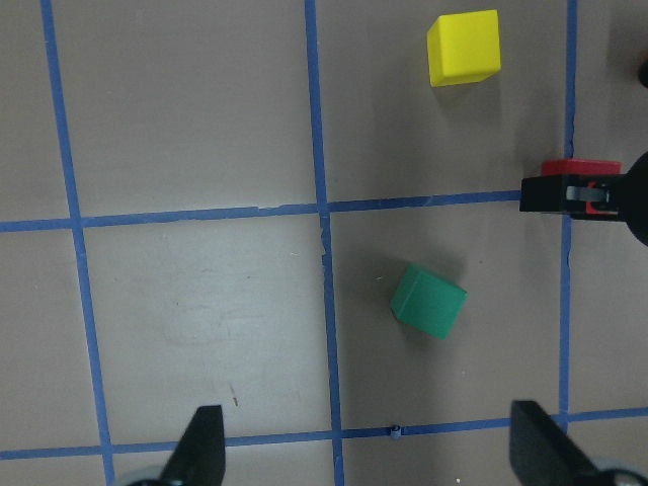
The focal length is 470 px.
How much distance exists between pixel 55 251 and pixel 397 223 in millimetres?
331

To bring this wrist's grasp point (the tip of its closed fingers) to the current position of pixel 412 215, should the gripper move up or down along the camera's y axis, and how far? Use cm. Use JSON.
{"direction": "up", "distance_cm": 8.6}

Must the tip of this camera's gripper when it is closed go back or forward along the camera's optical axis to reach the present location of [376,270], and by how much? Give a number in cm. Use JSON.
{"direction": "forward", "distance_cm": 30.3}

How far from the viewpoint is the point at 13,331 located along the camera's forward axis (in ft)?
1.51

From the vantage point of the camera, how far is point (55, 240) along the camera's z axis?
450mm

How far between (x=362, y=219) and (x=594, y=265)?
0.780 feet

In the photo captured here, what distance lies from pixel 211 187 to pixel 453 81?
0.24m

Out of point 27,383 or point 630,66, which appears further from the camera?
point 27,383

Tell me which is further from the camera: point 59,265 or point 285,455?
point 285,455

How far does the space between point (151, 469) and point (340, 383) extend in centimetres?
21.7

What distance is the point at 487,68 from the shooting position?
389 millimetres

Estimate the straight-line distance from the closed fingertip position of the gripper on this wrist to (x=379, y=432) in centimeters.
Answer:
35.9

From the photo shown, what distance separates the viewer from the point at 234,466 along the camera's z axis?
49.0 centimetres

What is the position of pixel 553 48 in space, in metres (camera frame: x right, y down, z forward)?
(0.211, -0.183, 0.436)

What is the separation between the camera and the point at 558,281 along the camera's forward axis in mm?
470

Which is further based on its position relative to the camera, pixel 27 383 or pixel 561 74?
pixel 27 383

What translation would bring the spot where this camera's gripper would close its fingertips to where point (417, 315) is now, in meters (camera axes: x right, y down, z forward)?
(0.069, 0.005, 0.259)

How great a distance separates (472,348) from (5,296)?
465 millimetres

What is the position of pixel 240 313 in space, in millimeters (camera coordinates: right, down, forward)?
(-86, 68, 466)

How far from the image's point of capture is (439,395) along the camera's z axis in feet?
1.59

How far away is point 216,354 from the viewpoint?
1.547 ft

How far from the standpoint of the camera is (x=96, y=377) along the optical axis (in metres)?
0.47

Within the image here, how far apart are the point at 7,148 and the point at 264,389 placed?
33.6 cm

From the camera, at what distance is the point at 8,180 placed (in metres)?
0.44

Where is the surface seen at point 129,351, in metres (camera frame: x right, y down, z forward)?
(-0.197, 0.107, 0.469)
